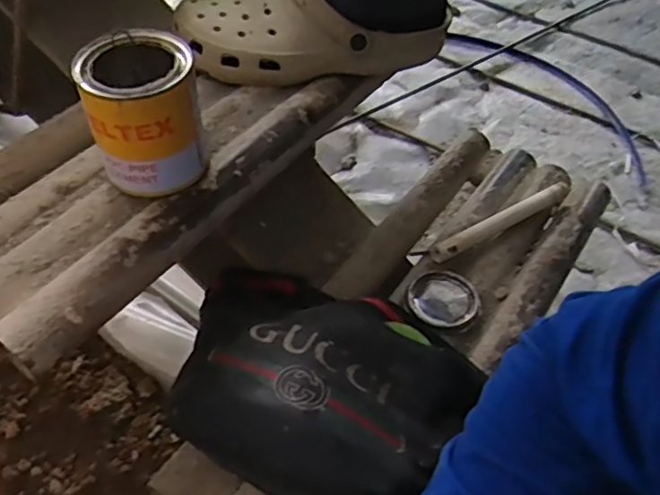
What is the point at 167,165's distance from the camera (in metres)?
0.465

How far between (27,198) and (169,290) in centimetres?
45.0

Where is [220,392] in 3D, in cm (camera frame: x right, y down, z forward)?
(-8.4, 11.1, 46.7)

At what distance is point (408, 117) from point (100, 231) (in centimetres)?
81.3

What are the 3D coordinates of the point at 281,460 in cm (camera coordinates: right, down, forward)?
(-3.6, 15.8, 45.4)

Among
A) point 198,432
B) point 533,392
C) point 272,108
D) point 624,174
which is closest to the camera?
point 533,392

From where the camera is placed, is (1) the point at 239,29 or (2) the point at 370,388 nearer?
(2) the point at 370,388

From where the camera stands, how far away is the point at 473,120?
1.188m

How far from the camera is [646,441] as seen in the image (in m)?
0.300

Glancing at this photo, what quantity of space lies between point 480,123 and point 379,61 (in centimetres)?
64.7

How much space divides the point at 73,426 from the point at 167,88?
0.549m

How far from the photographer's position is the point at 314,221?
2.276ft

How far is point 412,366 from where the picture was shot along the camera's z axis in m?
0.510

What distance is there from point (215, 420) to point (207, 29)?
36.0 centimetres

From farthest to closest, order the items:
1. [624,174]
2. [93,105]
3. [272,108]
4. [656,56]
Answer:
1. [656,56]
2. [624,174]
3. [272,108]
4. [93,105]

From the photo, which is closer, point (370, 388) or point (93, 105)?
point (93, 105)

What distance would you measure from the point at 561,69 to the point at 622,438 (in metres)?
1.126

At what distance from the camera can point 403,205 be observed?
0.726 meters

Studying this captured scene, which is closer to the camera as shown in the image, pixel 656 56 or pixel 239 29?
pixel 239 29

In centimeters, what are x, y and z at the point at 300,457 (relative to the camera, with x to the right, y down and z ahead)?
(-2.1, 15.4, 44.7)

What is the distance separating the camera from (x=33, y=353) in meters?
0.402

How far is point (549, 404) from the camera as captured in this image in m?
0.360

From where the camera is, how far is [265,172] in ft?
1.736
